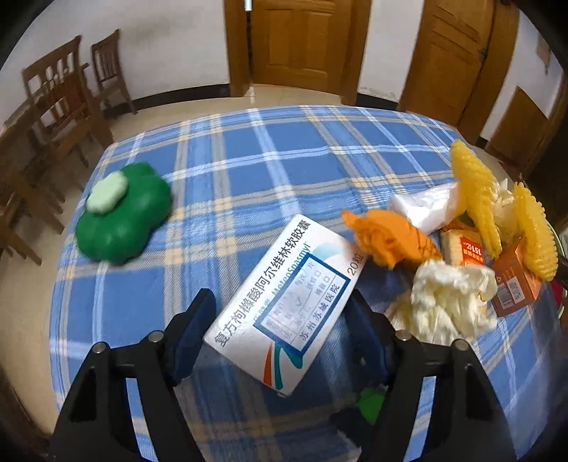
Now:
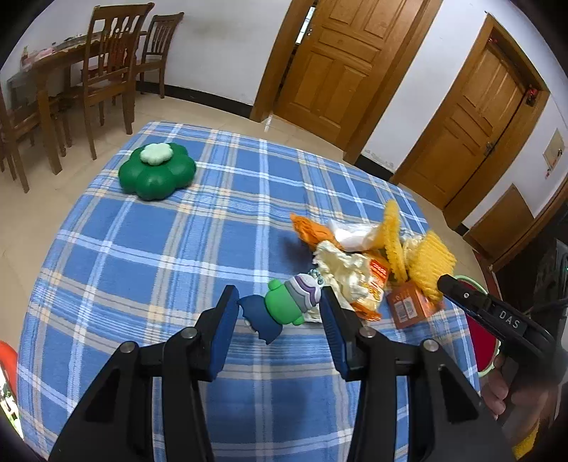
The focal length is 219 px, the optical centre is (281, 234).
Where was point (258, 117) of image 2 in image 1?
[239, 92]
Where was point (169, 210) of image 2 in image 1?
[153, 269]
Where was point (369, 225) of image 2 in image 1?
[441, 186]
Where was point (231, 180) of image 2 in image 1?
[227, 180]
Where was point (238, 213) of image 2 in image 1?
[253, 233]
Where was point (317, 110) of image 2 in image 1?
[296, 64]
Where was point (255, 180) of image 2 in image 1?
[261, 167]
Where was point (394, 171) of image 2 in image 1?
[398, 100]
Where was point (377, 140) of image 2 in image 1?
[368, 73]
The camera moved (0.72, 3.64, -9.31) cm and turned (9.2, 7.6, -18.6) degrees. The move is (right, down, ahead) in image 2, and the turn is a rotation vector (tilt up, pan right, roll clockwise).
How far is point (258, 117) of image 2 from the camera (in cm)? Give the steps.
Same point in image 1: (239, 92)
Lens distortion: too large to triangulate
Estimated depth ≈ 170.6 cm
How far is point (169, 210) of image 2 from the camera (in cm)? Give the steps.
Same point in image 1: (153, 269)
Lens distortion: too large to triangulate
Estimated depth ≈ 20.8 cm
